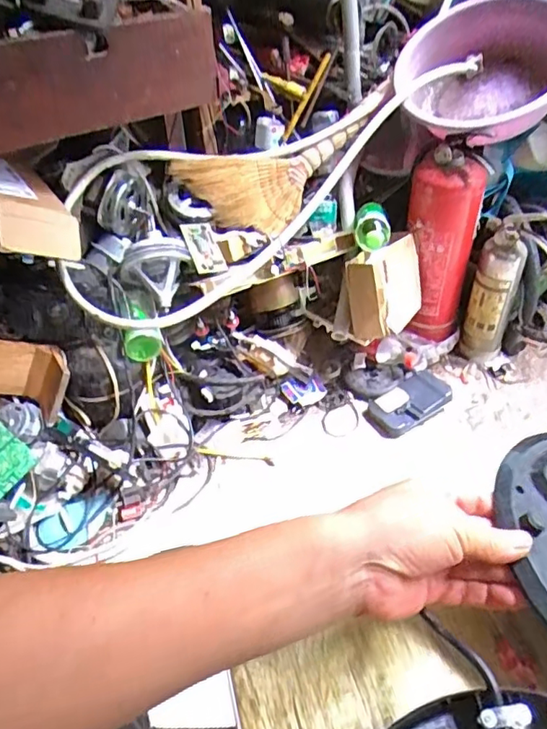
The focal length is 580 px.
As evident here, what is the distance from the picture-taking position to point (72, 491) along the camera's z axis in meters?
1.028

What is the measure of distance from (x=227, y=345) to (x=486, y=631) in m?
0.865

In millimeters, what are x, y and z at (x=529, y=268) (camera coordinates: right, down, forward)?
(549, -207, 1236)

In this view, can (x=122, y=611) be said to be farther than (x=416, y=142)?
No

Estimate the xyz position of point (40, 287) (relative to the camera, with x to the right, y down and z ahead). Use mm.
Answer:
(-417, -138, 1033)

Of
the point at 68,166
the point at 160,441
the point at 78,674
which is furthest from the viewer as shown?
the point at 160,441

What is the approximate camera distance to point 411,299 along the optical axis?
3.854 feet

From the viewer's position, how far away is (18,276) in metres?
1.024

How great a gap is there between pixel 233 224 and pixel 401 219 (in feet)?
1.454

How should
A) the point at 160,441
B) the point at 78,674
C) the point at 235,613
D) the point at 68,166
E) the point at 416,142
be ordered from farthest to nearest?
the point at 416,142 → the point at 160,441 → the point at 68,166 → the point at 235,613 → the point at 78,674

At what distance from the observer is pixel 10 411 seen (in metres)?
1.052

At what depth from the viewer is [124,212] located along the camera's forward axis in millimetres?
1113

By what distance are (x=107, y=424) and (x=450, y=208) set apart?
2.661 ft

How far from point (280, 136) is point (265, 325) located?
1.407 ft

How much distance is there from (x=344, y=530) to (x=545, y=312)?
1242mm

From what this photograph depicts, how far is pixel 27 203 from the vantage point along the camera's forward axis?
3.097 ft

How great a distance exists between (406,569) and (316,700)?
0.121m

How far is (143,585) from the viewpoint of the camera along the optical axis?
0.302 metres

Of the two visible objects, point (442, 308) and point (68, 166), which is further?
point (442, 308)

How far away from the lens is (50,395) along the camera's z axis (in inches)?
43.20

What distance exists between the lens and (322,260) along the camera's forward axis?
1201mm

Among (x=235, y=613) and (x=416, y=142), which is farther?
(x=416, y=142)

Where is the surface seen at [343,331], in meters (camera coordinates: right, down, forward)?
(0.145, -0.068, 1.190)
